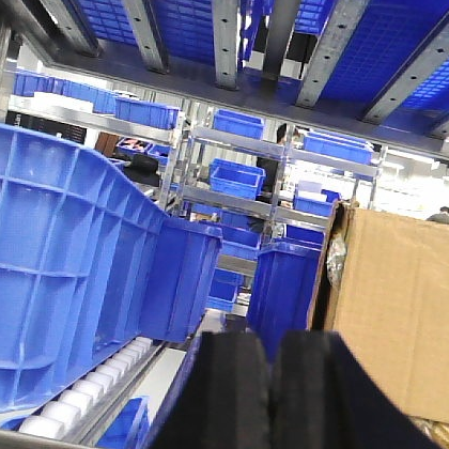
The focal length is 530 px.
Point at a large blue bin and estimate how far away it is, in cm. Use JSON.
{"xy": [42, 235], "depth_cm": 31.2}
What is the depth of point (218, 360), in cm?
9.7
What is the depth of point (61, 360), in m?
0.374
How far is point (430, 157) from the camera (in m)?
1.137
